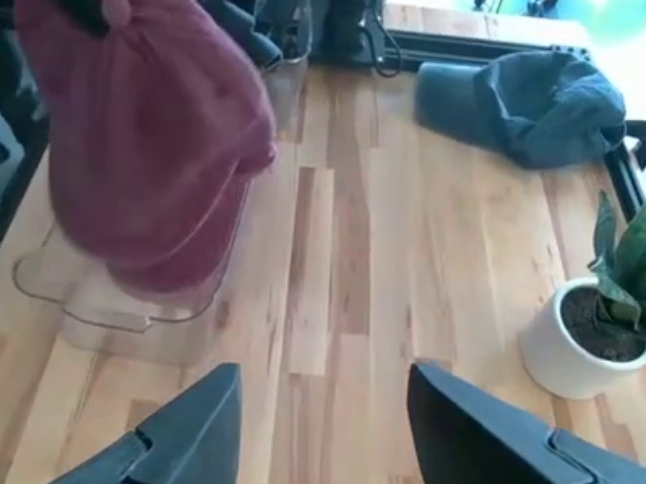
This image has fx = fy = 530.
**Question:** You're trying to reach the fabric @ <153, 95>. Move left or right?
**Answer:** left

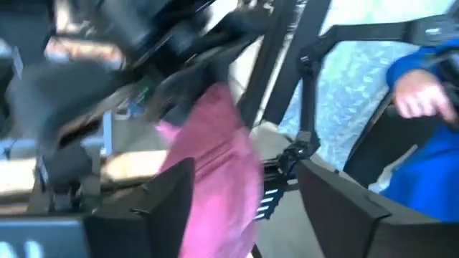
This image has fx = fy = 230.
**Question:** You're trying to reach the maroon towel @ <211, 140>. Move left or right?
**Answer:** left

